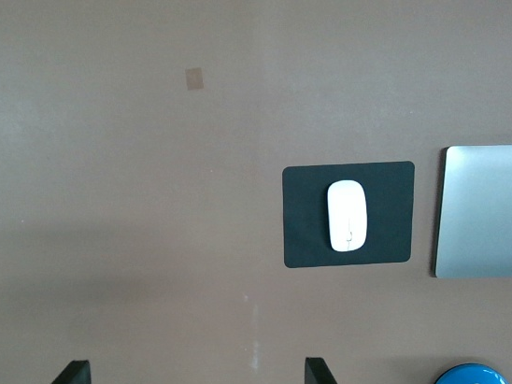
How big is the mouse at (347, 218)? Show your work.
True span ≈ 10.9 cm
Edge pixels: (345, 180), (349, 250)
Apparent span = sqrt((349 - 345)^2 + (250 - 180)^2) = 70 px
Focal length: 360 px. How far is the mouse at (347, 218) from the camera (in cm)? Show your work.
Distance = focal length * true span / apparent span = 360 * 10.9 / 70 = 56.1 cm
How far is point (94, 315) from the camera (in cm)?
59.6
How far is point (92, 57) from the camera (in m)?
0.523
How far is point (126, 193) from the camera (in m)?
0.560
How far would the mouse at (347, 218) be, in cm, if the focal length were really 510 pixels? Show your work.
Distance = focal length * true span / apparent span = 510 * 10.9 / 70 = 79.4 cm
